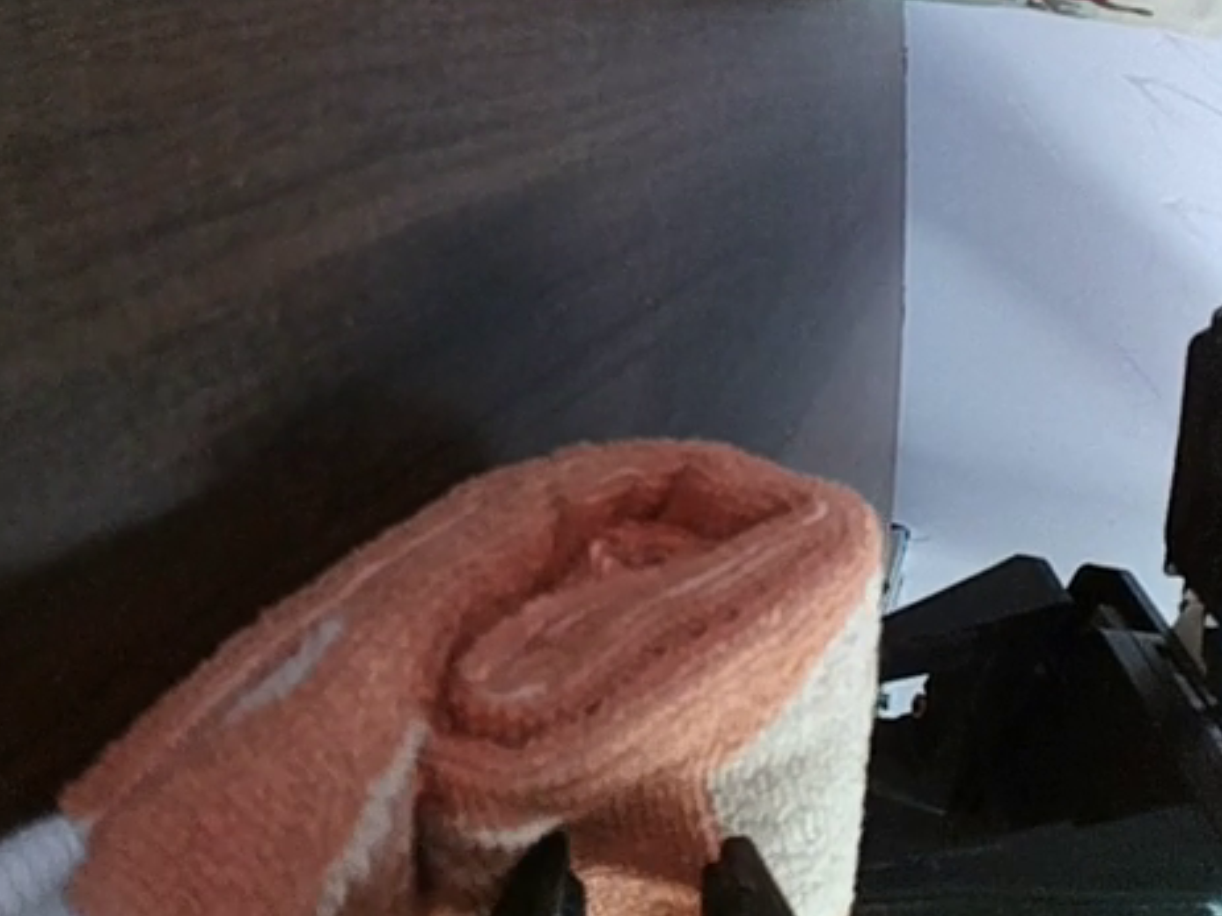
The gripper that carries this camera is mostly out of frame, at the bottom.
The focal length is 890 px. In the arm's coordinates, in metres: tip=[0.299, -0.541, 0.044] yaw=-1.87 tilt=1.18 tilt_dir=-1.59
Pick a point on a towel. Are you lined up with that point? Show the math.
Towel: pixel (608, 645)
Spot straight below the gripper: (409, 801)
Offset right in the image ≈ -0.006 m, after correcting for the viewing angle (in raw pixels, the point is right of the landing spot)
Offset up in the image ≈ 0.032 m
Image right, in the arm's axes = (cos(yaw), sin(yaw)) = (cos(-1.87), sin(-1.87)) = (-0.295, -0.956)
Image up, in the arm's axes = (-sin(yaw), cos(yaw)) = (0.956, -0.295)
Move = offset right * image right + offset up * image up = -0.006 * (-0.295, -0.956) + 0.032 * (0.956, -0.295) = (0.032, -0.004) m
New position = tip + move = (0.299, -0.541) + (0.032, -0.004) = (0.331, -0.545) m
Length of the move = sqrt(0.032^2 + (-0.004)^2) = 0.032 m
Lined up (within 0.02 m)? 0.032 >= 0.02, so no
